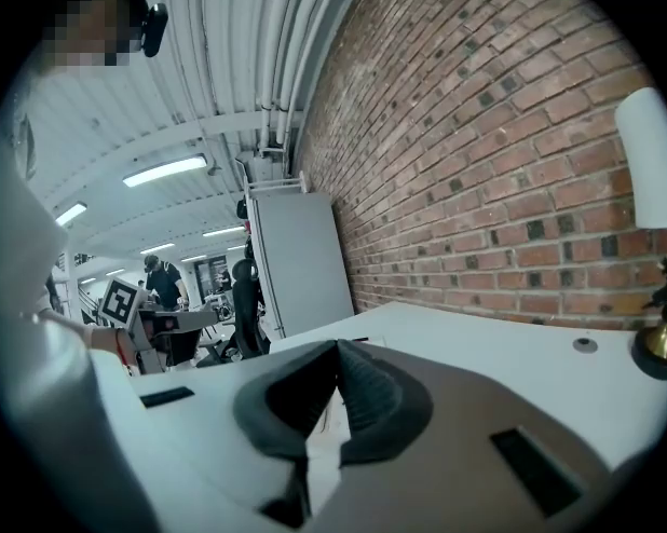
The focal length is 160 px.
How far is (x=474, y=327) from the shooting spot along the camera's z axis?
34.7cm

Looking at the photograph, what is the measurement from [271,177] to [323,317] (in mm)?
2274

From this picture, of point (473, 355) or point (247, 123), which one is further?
point (247, 123)

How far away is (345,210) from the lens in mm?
1037

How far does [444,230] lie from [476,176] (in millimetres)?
191

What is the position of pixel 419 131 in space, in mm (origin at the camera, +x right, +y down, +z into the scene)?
(290, -461, 414)

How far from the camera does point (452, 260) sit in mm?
450

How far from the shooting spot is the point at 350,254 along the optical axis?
111.7 centimetres

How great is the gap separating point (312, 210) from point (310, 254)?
0.287 m

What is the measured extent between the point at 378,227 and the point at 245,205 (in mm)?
1266

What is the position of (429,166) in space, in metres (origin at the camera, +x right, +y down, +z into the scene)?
(0.313, -0.328, 0.436)

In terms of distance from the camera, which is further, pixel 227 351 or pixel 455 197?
pixel 227 351

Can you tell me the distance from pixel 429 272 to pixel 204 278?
3.914 meters

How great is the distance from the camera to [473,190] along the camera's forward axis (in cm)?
33.4

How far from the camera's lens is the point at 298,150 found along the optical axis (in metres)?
1.765

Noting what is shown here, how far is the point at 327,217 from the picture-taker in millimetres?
1062

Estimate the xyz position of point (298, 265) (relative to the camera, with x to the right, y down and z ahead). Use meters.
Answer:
(-0.214, -0.003, 0.981)

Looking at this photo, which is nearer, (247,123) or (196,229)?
(247,123)

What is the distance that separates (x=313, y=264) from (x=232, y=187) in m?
2.902

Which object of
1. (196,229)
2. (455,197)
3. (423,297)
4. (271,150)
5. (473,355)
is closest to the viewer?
(473,355)

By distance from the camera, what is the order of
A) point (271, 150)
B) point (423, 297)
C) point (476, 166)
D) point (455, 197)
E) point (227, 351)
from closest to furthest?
point (476, 166)
point (455, 197)
point (423, 297)
point (227, 351)
point (271, 150)

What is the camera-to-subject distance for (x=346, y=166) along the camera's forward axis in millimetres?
885

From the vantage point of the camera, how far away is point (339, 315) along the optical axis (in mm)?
1057
